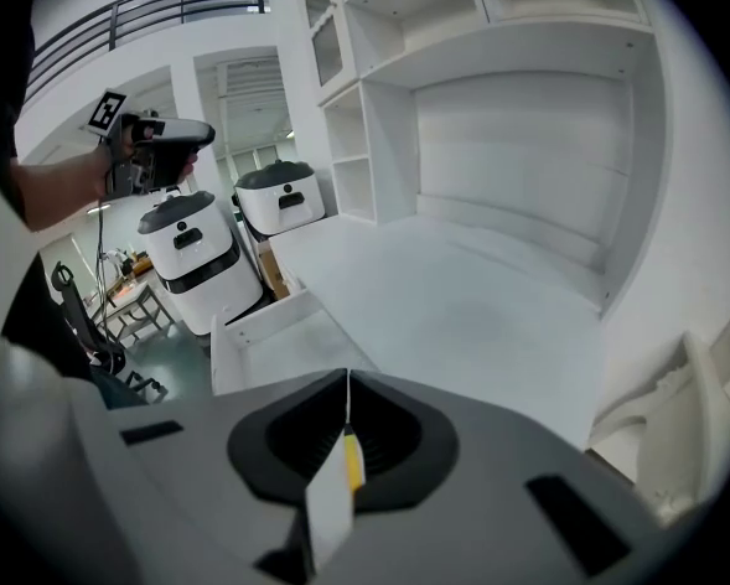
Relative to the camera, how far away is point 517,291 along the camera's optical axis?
32.4cm

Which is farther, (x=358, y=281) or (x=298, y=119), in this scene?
(x=298, y=119)

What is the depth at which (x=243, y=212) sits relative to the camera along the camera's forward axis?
3.356ft

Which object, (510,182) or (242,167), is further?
(242,167)

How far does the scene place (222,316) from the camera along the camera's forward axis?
3.401ft

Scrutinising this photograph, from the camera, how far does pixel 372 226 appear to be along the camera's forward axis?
2.242 feet

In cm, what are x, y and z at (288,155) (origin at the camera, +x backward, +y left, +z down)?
(-490.3, 246.3, -442.5)

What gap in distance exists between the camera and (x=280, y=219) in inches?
40.67

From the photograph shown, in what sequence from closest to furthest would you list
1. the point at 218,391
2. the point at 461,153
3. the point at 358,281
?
the point at 218,391 < the point at 358,281 < the point at 461,153

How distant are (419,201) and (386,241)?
0.323 meters

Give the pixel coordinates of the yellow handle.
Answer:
[352,462]

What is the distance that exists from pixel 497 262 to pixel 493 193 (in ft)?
0.885

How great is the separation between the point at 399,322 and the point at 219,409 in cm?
27.6

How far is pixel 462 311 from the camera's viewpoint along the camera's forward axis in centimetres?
31.1

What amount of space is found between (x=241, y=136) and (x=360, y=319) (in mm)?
5779

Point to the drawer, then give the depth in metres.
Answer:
(277, 338), 0.452 metres

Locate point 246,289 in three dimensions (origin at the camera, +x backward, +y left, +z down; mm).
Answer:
(-1119, 793, -14)

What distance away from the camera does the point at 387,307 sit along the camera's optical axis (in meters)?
0.337

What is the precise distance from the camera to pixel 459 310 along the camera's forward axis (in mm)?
315
